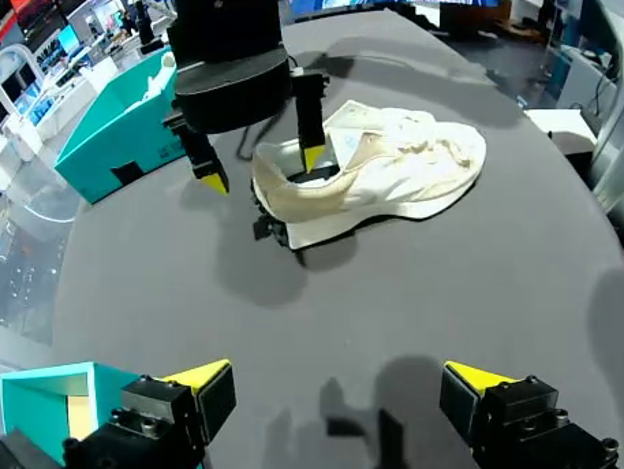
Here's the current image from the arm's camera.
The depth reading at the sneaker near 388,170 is 27.4 centimetres.
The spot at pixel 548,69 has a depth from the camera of 177.2 centimetres.
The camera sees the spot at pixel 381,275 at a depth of 30.0 centimetres.
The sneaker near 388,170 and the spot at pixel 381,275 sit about 11.1 centimetres from each other.
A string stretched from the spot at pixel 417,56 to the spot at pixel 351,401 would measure 68.5 centimetres.
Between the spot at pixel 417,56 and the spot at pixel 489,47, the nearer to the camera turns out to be the spot at pixel 417,56.
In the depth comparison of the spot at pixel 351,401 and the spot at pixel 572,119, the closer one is the spot at pixel 351,401.
